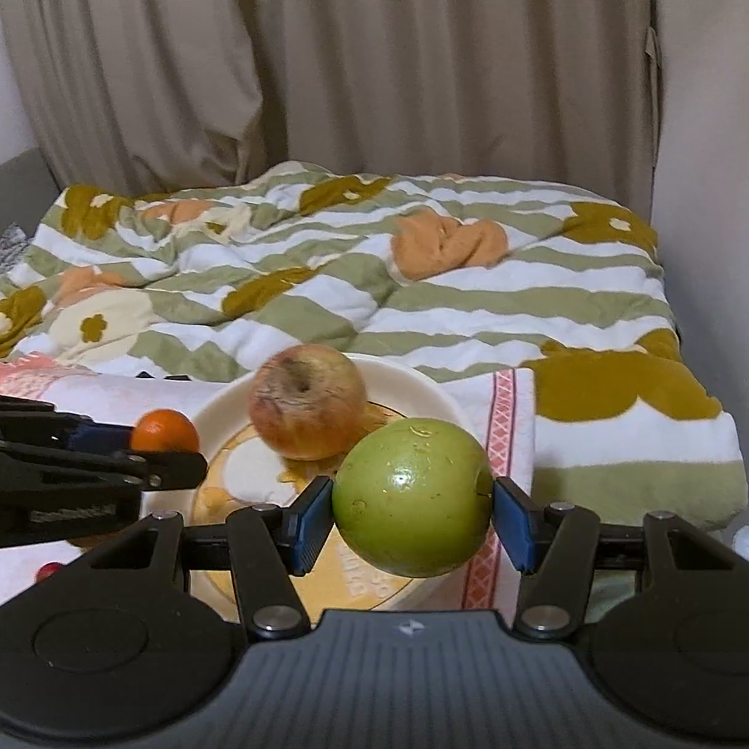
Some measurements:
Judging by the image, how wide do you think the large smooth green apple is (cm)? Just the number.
4.5

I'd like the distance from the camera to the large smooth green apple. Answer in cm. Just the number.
11.6

